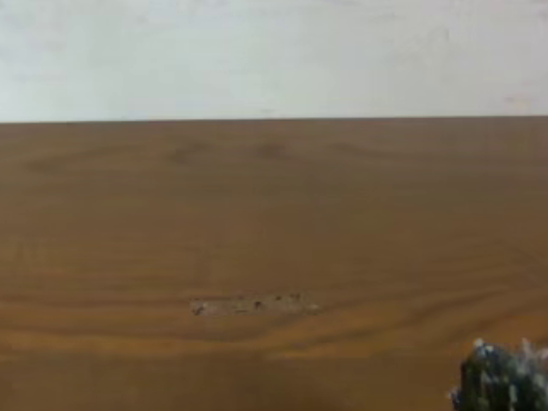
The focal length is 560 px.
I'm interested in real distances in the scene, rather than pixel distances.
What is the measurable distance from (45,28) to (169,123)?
158 millimetres

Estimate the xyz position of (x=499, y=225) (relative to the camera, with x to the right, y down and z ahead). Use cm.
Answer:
(16.8, 1.6, 46.1)

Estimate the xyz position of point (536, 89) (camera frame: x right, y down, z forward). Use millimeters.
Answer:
(270, -122, 639)

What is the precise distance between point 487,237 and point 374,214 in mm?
81

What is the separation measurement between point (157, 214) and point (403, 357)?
0.210 meters

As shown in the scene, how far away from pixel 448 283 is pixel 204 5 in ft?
1.101

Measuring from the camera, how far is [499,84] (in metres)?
0.628

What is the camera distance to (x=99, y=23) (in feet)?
1.719

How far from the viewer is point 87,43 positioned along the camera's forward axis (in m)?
0.531

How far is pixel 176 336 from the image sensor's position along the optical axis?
0.326 m

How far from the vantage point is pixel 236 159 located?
521 mm

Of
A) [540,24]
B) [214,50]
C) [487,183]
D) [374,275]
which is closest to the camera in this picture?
[374,275]

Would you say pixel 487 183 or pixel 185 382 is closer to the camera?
pixel 185 382

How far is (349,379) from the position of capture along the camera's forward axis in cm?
31.3

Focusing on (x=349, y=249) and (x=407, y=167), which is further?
(x=407, y=167)

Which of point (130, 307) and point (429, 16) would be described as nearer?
point (130, 307)

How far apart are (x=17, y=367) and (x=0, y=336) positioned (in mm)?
29

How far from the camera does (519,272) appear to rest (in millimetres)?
411

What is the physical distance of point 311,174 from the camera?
1.668ft

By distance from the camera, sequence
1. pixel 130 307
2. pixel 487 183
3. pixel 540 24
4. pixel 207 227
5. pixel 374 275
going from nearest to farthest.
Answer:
pixel 130 307, pixel 374 275, pixel 207 227, pixel 487 183, pixel 540 24

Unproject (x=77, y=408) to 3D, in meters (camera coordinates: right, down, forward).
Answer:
(-0.102, 0.106, 0.274)

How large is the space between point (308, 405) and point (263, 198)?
0.206m

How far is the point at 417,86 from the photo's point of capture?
61.3 cm
